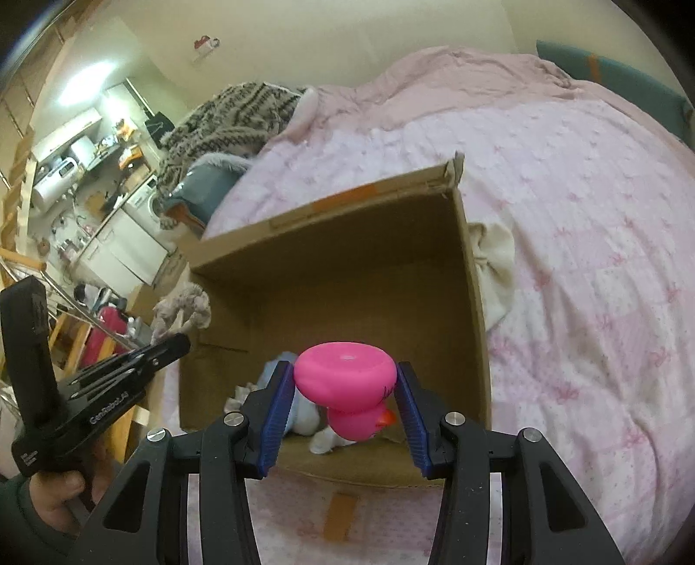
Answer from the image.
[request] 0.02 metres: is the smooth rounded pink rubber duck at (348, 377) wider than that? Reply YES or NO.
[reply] YES
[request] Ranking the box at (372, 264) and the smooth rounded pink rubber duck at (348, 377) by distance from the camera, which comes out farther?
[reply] box
